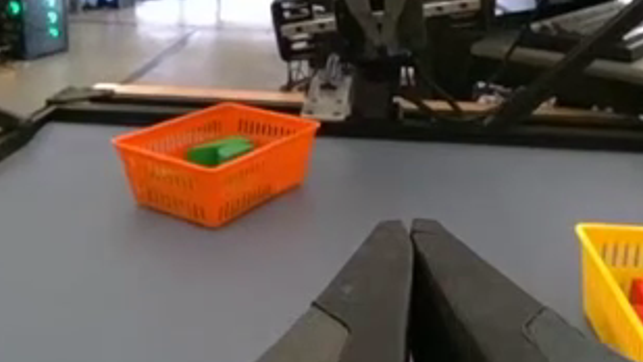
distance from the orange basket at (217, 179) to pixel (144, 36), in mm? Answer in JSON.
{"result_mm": 4342}
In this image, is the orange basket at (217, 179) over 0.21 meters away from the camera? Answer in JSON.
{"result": true}
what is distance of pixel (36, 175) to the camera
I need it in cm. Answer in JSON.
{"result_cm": 63.3}
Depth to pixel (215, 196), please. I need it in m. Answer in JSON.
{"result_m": 0.520}
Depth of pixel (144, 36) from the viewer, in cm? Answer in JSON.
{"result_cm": 458.7}
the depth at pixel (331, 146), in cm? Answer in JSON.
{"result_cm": 72.7}
